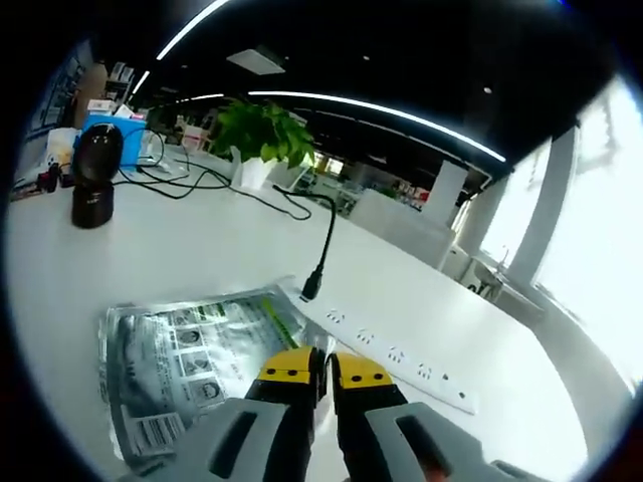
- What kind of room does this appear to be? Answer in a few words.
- An open-plan office
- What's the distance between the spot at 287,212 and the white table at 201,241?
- ~13.1 inches
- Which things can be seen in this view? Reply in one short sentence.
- A silvery packet, a white power strip, a potted plant, black cables and a gripper with yellow-marked fingers are in view.
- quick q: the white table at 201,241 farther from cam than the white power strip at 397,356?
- Yes
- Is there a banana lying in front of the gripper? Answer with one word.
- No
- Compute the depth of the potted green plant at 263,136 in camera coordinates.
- ~20.8 inches
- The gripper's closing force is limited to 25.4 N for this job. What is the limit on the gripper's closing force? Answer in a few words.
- 25.4 N
